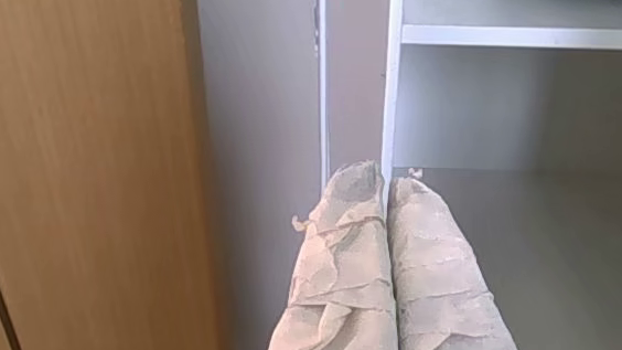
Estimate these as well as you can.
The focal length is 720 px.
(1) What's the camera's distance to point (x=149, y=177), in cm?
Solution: Approx. 41.9 cm.
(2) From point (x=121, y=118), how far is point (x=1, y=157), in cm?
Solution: Approx. 7.5 cm.
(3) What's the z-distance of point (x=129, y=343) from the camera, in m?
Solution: Approx. 0.497 m.
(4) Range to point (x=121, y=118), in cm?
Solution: Approx. 39.8 cm.
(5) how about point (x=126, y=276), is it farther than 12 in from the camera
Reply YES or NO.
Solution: YES.
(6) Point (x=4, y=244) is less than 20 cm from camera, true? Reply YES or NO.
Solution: NO.
